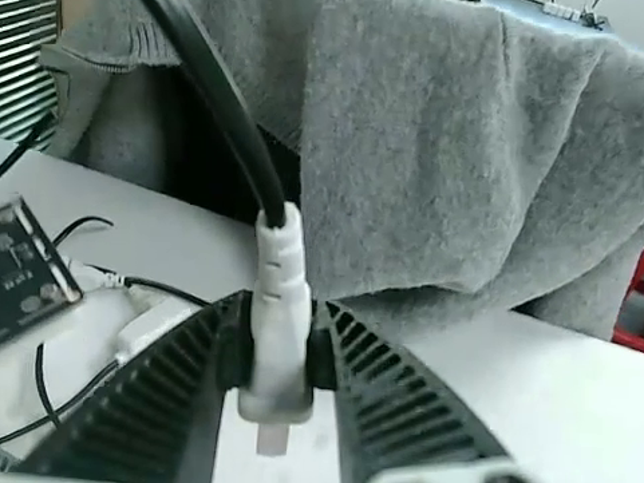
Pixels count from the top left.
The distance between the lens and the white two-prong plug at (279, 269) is 5in.
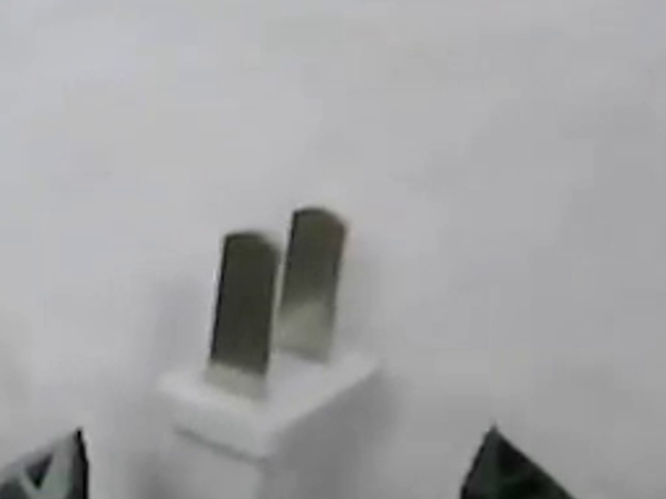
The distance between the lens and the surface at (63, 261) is 6in.
